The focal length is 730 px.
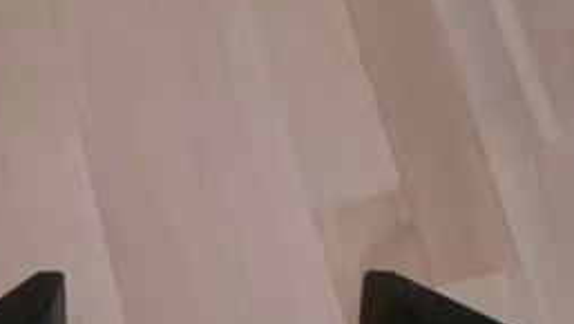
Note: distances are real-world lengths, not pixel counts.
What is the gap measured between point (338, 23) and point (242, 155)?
0.086 m

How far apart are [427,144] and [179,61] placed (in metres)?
0.125

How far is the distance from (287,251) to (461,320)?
23.1 cm

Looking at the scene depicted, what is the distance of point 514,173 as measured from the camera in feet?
1.241

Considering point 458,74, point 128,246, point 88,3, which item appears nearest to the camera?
point 128,246

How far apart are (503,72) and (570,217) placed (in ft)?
0.256

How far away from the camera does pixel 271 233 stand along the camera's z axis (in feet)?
1.061

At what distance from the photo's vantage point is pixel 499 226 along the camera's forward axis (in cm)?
36.7

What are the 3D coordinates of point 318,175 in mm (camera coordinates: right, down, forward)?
(13, 6, 339)

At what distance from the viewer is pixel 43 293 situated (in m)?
0.092

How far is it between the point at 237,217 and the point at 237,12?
0.098 meters

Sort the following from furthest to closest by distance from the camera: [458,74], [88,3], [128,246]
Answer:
[458,74] → [88,3] → [128,246]

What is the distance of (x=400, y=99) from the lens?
1.202 feet

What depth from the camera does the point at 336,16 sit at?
0.365 metres

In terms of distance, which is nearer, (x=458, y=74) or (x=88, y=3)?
(x=88, y=3)

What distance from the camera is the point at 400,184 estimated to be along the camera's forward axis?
35.4 centimetres

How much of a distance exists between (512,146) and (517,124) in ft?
0.040

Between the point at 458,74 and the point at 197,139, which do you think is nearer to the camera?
the point at 197,139

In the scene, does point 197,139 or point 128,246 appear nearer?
point 128,246

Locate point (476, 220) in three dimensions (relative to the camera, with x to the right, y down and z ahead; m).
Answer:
(0.086, 0.028, 0.363)

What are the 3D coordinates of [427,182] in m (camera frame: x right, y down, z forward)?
(0.064, 0.010, 0.359)

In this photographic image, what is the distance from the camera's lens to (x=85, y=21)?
0.317 m

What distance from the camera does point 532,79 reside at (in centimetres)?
39.8
